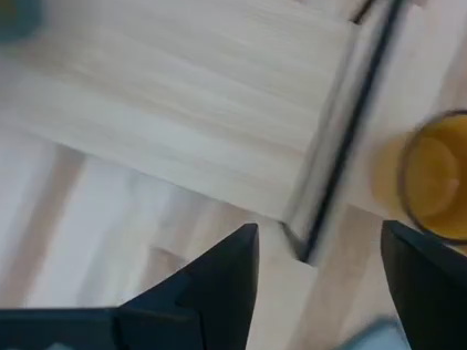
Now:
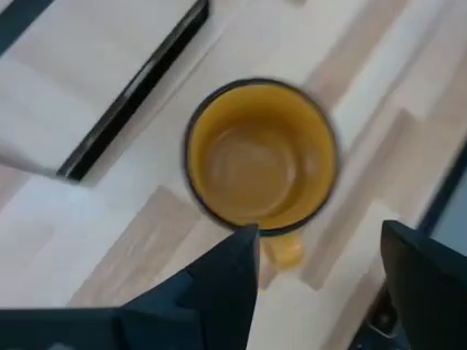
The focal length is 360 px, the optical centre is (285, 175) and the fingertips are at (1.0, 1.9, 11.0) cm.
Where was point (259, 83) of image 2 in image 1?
[451, 116]
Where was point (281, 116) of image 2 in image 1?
[457, 134]
